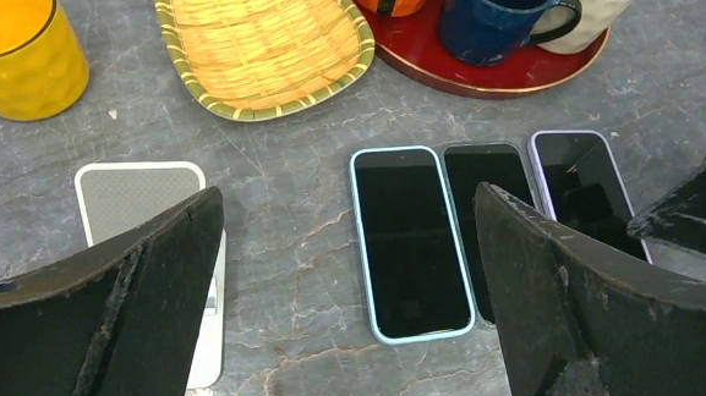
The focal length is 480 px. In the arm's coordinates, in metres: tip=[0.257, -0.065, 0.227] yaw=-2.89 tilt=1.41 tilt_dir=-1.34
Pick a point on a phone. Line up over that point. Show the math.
Phone: at (419, 301)
Where the gripper would land: (311, 322)
Offset right in the image ≈ 0.076 m
Offset up in the image ≈ 0.015 m
Image right, in the arm's axes = (cos(yaw), sin(yaw)) = (cos(-2.89), sin(-2.89)) = (-0.969, -0.249)
Image up, in the arm's axes = (-sin(yaw), cos(yaw)) = (0.249, -0.969)
Move = offset right · image right + offset up · image up = 0.076 · (-0.969, -0.249) + 0.015 · (0.249, -0.969) = (-0.070, -0.033) m
Target = tip + move = (0.257, -0.065) + (-0.070, -0.033) = (0.187, -0.098) m
Distance to move = √((-0.070)² + (-0.033)²) = 0.077 m
Lined up already (within 0.02 m)? 0.077 ≥ 0.02, so no
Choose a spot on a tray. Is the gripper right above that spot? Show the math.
Tray: at (264, 36)
Where the gripper would land: (311, 322)
Offset right in the image ≈ -0.056 m
Offset up in the image ≈ 0.249 m
Image right, in the arm's axes = (cos(yaw), sin(yaw)) = (cos(-2.89), sin(-2.89)) = (-0.969, -0.249)
Image up, in the arm's axes = (-sin(yaw), cos(yaw)) = (0.249, -0.969)
Move = offset right · image right + offset up · image up = -0.056 · (-0.969, -0.249) + 0.249 · (0.249, -0.969) = (0.116, -0.227) m
Target = tip + move = (0.257, -0.065) + (0.116, -0.227) = (0.373, -0.292) m
Distance to move = √(0.116² + (-0.227)²) = 0.255 m
Lined up (within 0.02 m)? 0.255 ≥ 0.02, so no
